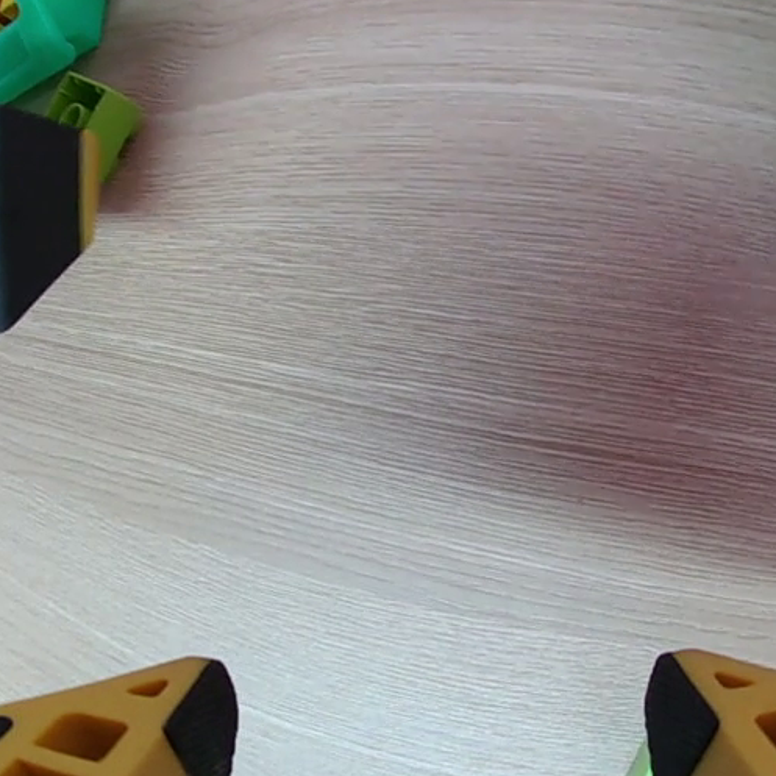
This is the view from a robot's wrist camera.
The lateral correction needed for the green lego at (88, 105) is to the left.
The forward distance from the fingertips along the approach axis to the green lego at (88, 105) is 16.0 centimetres.
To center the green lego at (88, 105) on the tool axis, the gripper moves 12.5 centimetres to the left and 7.8 centimetres up.
